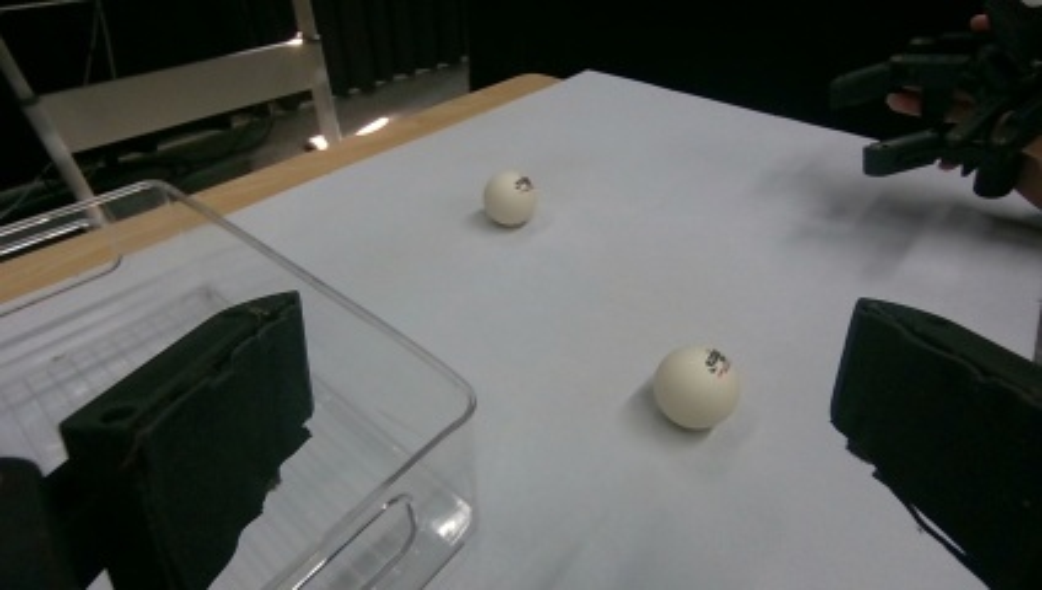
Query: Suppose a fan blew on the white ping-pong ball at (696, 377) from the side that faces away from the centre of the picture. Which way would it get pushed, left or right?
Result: left
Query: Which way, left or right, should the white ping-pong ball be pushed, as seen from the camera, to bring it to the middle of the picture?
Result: left
